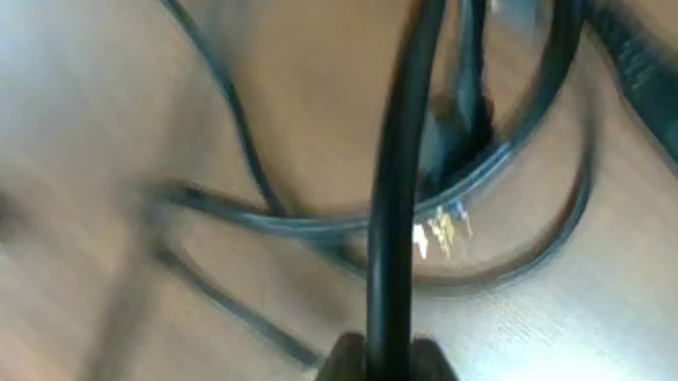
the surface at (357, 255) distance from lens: 10.9 inches
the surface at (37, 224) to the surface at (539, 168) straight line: 8.4 inches
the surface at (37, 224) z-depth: 11.9 inches
